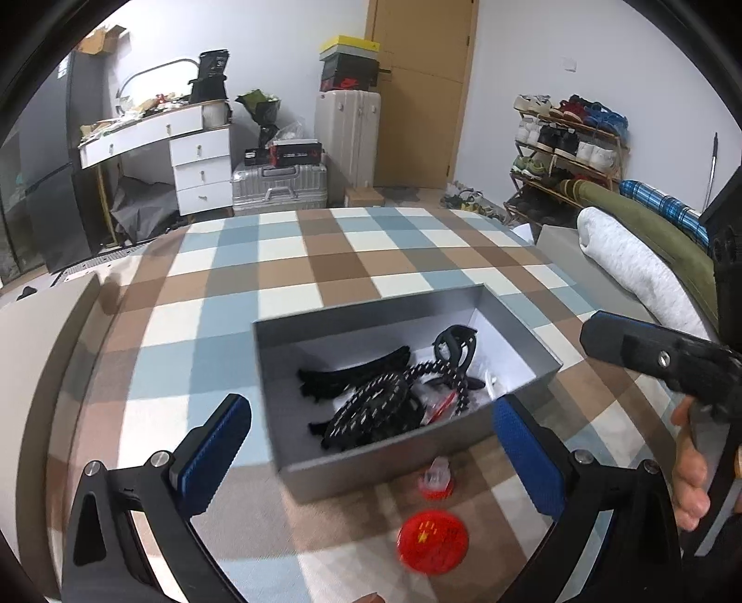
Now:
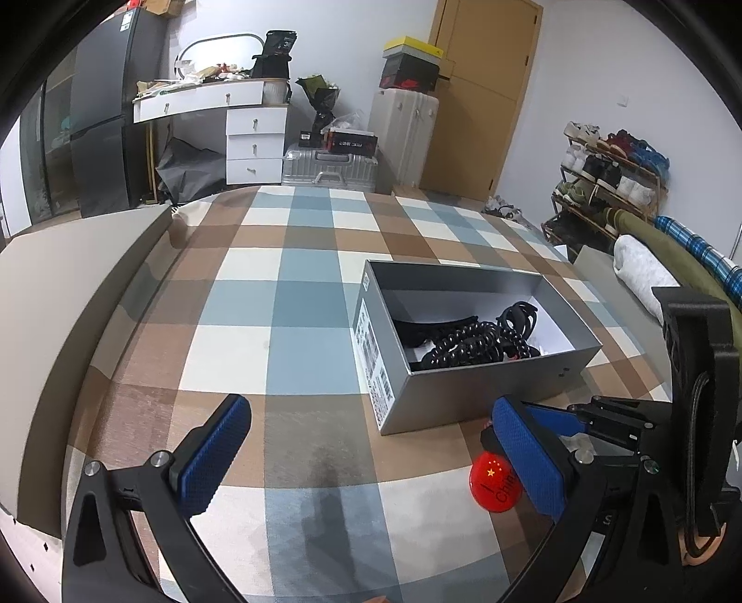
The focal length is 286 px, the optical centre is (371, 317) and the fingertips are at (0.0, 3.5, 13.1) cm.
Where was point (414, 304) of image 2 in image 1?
[329, 350]
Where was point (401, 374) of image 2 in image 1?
[284, 467]
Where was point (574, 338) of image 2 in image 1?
[527, 356]
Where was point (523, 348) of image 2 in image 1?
[459, 384]
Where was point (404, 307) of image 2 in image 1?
[316, 356]
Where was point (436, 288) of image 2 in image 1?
[351, 329]
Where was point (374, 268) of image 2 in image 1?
[259, 331]
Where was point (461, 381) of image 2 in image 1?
[360, 461]
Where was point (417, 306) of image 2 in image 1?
[333, 351]
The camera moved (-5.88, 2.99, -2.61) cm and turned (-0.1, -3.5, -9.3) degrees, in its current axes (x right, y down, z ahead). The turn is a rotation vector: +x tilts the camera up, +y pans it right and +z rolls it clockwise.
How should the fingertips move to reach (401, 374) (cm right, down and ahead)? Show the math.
Match in image 1: (284, 467)
Lens distortion: too large to triangulate
Depth by eye: about 13.4 cm
Right of the camera = (x - centre x) * depth / focal length = (401 - 371) * 13.4 / 286 = 1.4 cm
Down from the camera = (y - centre y) * depth / focal length = (374 - 317) * 13.4 / 286 = 2.7 cm
From the fingertips = (right, down, depth) - fingertips = (1.4, 2.7, 13.4) - (0.0, 3.5, 13.1) = (1.4, -0.8, 0.3) cm
Would the fingertips close on that exact spot? maybe
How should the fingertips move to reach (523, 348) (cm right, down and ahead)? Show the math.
Match in image 1: (459, 384)
Lens distortion: too large to triangulate
Depth by eye: about 20.4 cm
Right of the camera: about 12.1 cm
Down from the camera: about 2.5 cm
From the fingertips = (right, down, depth) - fingertips = (12.1, 2.5, 20.4) - (0.0, 3.5, 13.1) = (12.1, -1.0, 7.3) cm
Would the fingertips close on that exact spot? no
